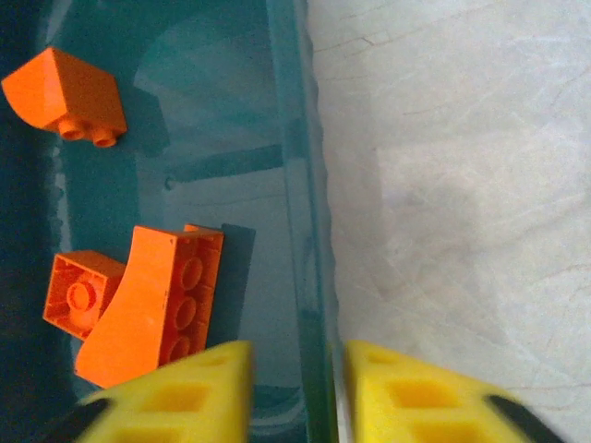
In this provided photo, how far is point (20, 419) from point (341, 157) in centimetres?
17.2

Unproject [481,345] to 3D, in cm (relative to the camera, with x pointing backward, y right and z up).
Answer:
(-12.2, 6.4, -4.2)

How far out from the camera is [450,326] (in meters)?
0.125

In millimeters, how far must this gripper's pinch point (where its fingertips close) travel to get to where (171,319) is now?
53

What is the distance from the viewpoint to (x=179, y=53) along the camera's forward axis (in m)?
0.152

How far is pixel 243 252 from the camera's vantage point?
0.142 meters

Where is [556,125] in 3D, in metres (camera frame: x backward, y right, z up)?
(-0.114, 0.084, 0.031)

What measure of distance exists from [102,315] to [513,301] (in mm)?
143

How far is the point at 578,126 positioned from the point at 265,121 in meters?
0.103

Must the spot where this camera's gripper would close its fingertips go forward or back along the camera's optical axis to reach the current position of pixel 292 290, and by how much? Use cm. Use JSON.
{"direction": "forward", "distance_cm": 4.4}

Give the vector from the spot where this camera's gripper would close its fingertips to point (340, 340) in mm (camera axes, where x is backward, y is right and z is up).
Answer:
(-45, 17, -10)

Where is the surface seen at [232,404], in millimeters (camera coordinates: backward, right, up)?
(-67, -11, -34)

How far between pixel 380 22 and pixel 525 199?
0.080 m

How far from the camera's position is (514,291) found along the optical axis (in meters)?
0.118

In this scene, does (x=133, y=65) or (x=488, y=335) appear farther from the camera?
(x=133, y=65)

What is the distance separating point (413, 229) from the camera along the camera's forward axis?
12.9cm

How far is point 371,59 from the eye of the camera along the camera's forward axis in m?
0.133

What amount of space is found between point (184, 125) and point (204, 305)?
0.245 ft

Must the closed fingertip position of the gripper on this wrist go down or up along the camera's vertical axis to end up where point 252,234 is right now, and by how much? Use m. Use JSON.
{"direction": "up", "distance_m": 0.030}

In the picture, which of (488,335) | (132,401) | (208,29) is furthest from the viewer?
(208,29)

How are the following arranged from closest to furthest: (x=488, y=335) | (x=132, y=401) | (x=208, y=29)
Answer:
1. (x=132, y=401)
2. (x=488, y=335)
3. (x=208, y=29)

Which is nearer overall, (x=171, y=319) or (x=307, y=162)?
(x=307, y=162)

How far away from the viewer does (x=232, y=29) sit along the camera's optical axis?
0.472 ft

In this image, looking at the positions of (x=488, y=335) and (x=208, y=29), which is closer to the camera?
(x=488, y=335)

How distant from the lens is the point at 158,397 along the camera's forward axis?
69 millimetres

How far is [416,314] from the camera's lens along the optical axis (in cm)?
12.9

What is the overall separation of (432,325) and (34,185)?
0.604ft
